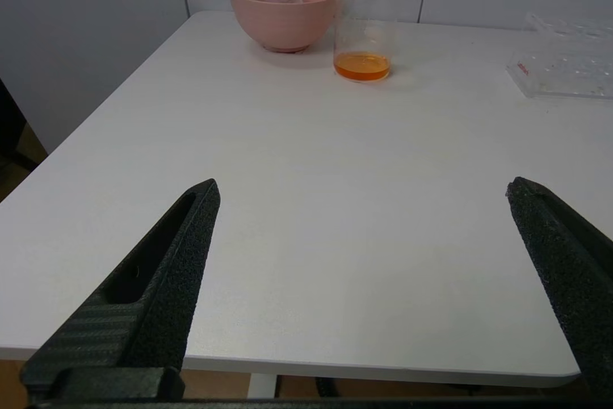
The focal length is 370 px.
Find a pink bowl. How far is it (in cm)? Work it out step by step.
Pixel: (285, 26)
Opposite edges: (241, 26), (328, 26)
Span in the image = 328 - 241 = 87 px
Actual span ≈ 11.5 cm
Depth = focal length × actual span / span in the image = 370 × 11.5 / 87 = 48.9 cm
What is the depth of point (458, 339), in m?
0.221
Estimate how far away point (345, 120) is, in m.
0.393
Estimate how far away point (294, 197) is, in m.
0.304
